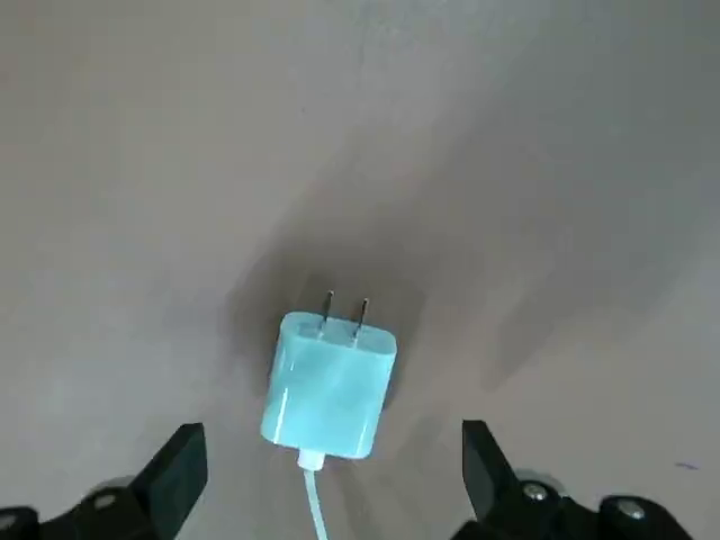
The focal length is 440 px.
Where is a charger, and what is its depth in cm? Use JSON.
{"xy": [333, 362], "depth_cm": 14.8}
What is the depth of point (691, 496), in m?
0.193
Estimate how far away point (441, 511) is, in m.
0.194
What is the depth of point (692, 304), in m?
0.173
